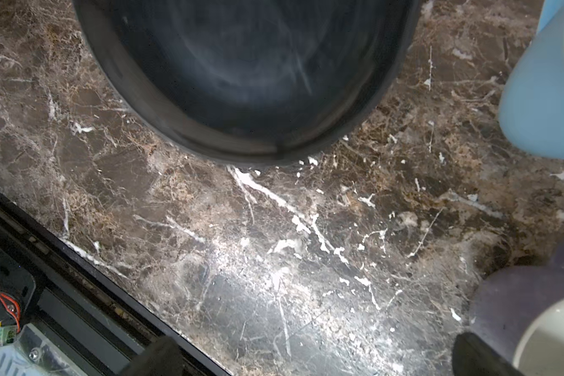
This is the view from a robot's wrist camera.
> left or right of the gripper, the purple mug near (x=527, y=301)?
Right
> How far ahead of your fingertips is the purple mug near (x=527, y=301), counting only the way the gripper faces, in centimetres?
4.5 cm
